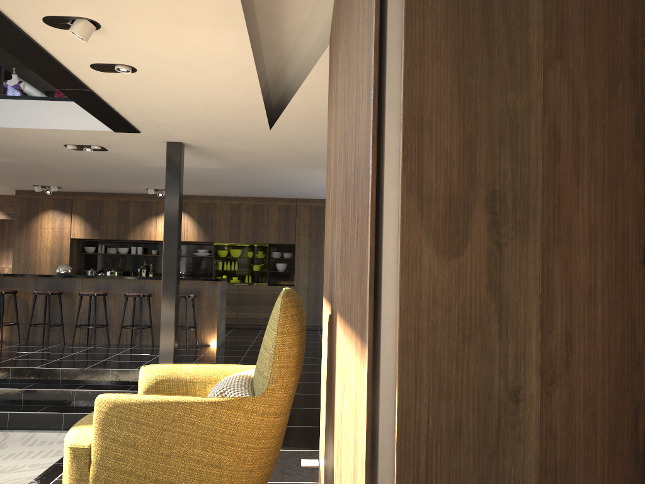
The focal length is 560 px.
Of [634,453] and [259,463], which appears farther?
[259,463]

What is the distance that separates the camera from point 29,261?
1138cm

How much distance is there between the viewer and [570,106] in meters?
1.20

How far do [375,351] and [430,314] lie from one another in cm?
18

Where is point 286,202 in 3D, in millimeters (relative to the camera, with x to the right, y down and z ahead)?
(-740, -978, 11615)

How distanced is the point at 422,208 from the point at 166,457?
156cm

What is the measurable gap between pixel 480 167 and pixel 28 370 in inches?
259

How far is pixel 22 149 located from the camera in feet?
24.2

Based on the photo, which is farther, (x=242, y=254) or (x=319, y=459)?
(x=242, y=254)

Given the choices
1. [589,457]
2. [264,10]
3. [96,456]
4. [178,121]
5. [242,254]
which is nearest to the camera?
[589,457]

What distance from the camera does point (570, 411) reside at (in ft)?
3.86

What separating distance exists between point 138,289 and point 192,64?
5205 millimetres

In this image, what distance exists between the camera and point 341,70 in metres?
2.27

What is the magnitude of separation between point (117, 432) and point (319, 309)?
30.9 feet

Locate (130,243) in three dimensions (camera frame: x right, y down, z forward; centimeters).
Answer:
(-421, -13, 1225)

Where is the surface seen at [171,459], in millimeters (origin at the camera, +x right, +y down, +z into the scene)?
(-585, 814, 2166)

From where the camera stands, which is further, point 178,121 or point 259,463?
point 178,121

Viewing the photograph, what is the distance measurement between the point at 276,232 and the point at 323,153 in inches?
182

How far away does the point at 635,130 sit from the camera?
47.5 inches

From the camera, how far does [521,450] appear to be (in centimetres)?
117

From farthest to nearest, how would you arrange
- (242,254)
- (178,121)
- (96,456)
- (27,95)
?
(27,95) → (242,254) → (178,121) → (96,456)

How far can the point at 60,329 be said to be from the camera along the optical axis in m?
8.52

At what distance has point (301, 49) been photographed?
182 inches
